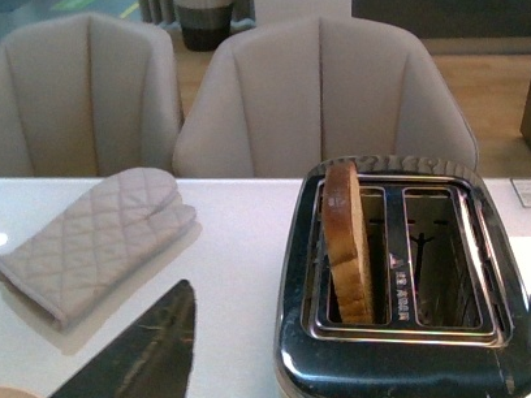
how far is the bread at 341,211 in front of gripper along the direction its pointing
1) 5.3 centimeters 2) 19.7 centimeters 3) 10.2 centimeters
2) 19.7 centimeters
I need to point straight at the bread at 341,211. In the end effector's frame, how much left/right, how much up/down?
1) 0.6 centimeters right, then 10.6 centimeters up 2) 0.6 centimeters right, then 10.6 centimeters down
2) 0.6 centimeters right, then 10.6 centimeters down
